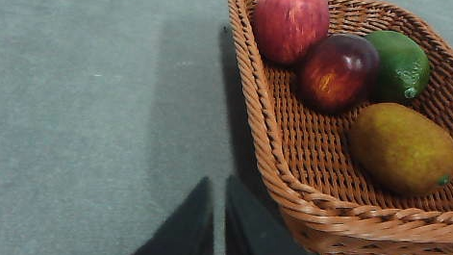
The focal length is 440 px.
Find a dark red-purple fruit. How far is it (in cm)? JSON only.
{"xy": [338, 70], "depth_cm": 32.8}
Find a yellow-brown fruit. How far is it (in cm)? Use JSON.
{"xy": [404, 148], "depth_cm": 26.7}
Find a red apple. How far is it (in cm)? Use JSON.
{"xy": [289, 23], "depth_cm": 36.7}
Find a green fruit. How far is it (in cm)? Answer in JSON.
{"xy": [400, 65], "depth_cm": 35.3}
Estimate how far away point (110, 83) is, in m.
0.355
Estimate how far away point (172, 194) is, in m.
0.269
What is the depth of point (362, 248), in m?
0.243
